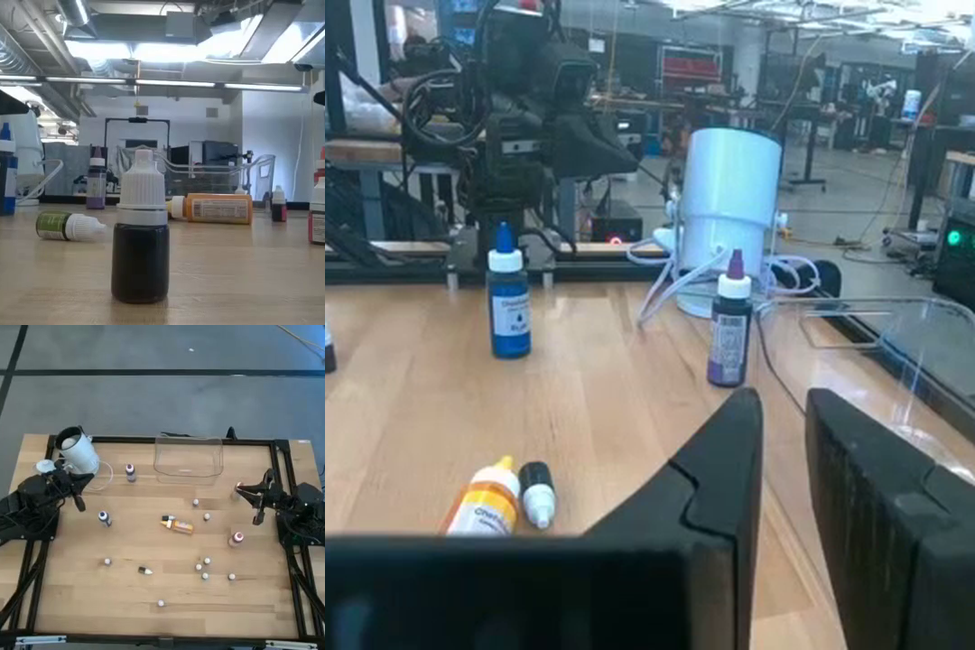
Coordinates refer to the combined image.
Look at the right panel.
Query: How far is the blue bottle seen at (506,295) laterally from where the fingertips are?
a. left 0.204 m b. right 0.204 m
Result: a. left 0.204 m
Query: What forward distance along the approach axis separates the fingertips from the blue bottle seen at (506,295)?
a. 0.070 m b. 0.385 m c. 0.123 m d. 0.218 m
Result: b. 0.385 m
